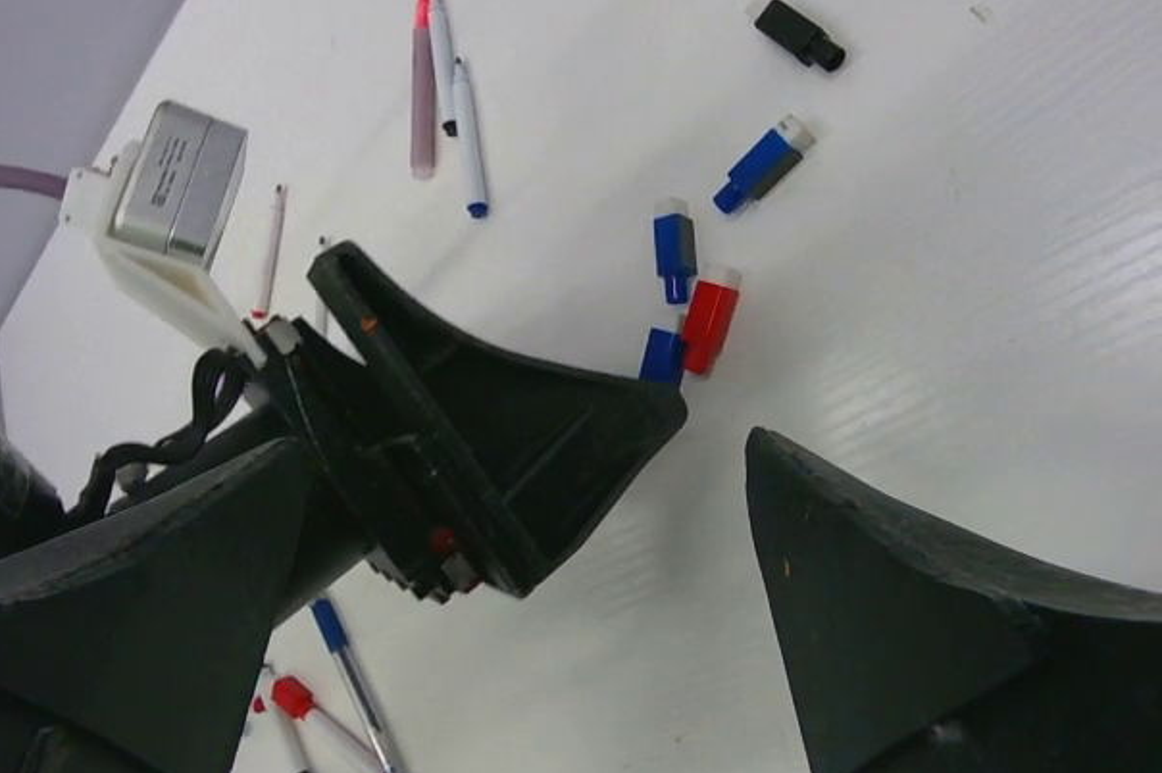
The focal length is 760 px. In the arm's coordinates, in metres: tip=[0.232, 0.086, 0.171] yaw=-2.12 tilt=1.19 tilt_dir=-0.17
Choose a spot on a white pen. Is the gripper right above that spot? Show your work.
White pen: at (466, 120)
Spot straight below the gripper: (829, 465)
Gap right in the image ≈ -0.163 m
Gap up in the image ≈ 0.174 m
Image right, in the arm's axes = (cos(yaw), sin(yaw)) = (cos(-2.12), sin(-2.12)) = (-0.522, -0.853)
Image up, in the arm's axes = (-sin(yaw), cos(yaw)) = (0.853, -0.522)
Move = gap right * image right + gap up * image up = -0.163 * (-0.522, -0.853) + 0.174 * (0.853, -0.522) = (0.234, 0.048) m
Target = tip + move = (0.232, 0.086) + (0.234, 0.048) = (0.466, 0.134) m
Length of the move = sqrt(0.234^2 + 0.048^2) = 0.239 m
Lined up (within 0.02 m)? 0.239 >= 0.02, so no
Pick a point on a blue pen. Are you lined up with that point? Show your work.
Blue pen: at (326, 616)
Spot straight below the gripper: (829, 465)
Gap right in the image ≈ -0.285 m
Gap up in the image ≈ -0.077 m
Image right, in the arm's axes = (cos(yaw), sin(yaw)) = (cos(-2.12), sin(-2.12)) = (-0.522, -0.853)
Image up, in the arm's axes = (-sin(yaw), cos(yaw)) = (0.853, -0.522)
Move = gap right * image right + gap up * image up = -0.285 * (-0.522, -0.853) + (-0.077) * (0.853, -0.522) = (0.083, 0.283) m
Target = tip + move = (0.232, 0.086) + (0.083, 0.283) = (0.315, 0.369) m
Length of the move = sqrt(0.083^2 + 0.283^2) = 0.295 m
Lined up (within 0.02 m)? 0.295 >= 0.02, so no
